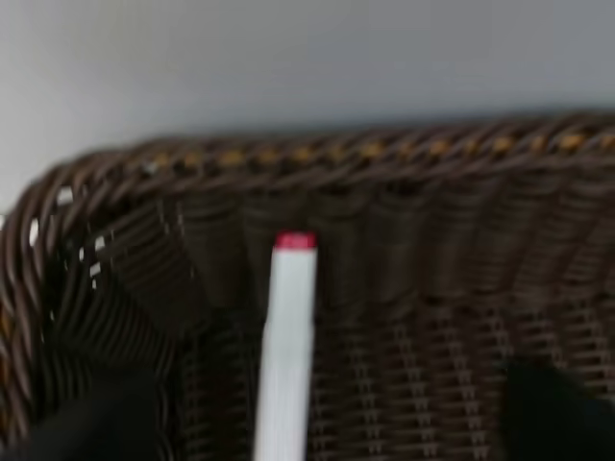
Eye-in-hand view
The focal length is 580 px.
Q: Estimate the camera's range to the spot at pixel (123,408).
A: about 9.8 cm
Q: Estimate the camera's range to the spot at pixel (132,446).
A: about 10.2 cm
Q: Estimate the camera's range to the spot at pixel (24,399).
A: about 20.1 cm
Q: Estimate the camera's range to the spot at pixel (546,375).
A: about 10.6 cm
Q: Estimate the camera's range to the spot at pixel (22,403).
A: about 20.0 cm
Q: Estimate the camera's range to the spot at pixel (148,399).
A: about 10.9 cm
